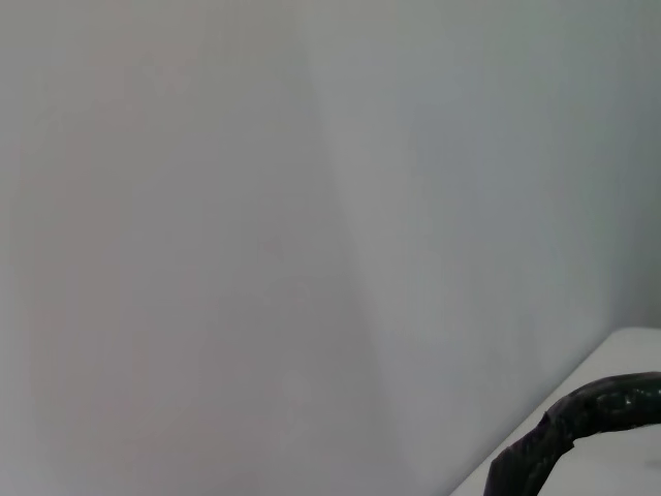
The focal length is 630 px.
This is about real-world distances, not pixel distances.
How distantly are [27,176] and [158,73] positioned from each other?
9.9 centimetres

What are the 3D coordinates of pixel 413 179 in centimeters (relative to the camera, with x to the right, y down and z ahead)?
(7.9, -6.3, 55.3)

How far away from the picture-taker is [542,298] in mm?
723

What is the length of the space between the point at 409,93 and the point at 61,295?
0.330 metres

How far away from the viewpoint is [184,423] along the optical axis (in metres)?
0.412

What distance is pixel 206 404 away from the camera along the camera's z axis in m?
0.422

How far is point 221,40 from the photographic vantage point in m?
0.409

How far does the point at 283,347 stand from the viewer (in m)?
0.465

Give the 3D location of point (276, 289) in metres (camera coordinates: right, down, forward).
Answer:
(-0.034, 0.028, 0.456)

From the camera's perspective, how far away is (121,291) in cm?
37.5

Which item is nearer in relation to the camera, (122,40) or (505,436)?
(122,40)

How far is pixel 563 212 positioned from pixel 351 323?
14.21 inches

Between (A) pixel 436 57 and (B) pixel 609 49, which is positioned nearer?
(A) pixel 436 57

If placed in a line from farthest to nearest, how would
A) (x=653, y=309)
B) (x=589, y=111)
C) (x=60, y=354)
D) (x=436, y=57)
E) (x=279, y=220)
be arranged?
(x=653, y=309) > (x=589, y=111) > (x=436, y=57) > (x=279, y=220) > (x=60, y=354)

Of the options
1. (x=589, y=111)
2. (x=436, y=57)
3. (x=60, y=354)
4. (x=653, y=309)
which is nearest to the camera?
(x=60, y=354)

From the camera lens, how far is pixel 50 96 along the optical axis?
0.340m

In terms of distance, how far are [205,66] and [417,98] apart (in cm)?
21.6

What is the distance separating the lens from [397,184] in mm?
538

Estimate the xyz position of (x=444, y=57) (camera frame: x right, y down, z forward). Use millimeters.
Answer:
(109, -175, 571)

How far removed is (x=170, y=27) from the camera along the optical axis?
0.384 m

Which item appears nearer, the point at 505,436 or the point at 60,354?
the point at 60,354

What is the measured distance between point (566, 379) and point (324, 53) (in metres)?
0.514

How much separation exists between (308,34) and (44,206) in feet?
0.738
